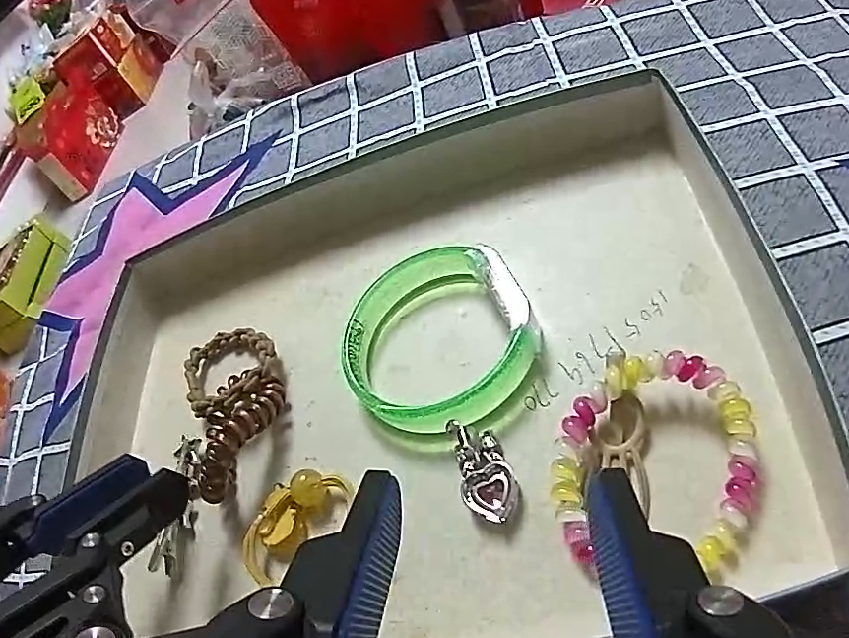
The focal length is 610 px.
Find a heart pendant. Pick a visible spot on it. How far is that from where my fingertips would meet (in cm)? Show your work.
Where the fingertips would meet: at (496, 505), depth ≈ 12.9 cm
Heart pendant: at (485, 487), depth ≈ 18.9 cm
Forward = object depth - fingertip depth = 18.9 - 12.9 = 6.0 cm
Right of the fingertips ≈ -0.3 cm
Down from the fingertips ≈ 1.1 cm
Distance = sqrt(forward^2 + right^2 + down^2) = sqrt(6.0^2 + (-0.3)^2 + 1.1^2) = 6.1 cm
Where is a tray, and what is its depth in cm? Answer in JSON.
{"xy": [803, 355], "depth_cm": 15.6}
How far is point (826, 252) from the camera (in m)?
0.20
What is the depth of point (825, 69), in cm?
25.4
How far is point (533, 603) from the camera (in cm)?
16.9
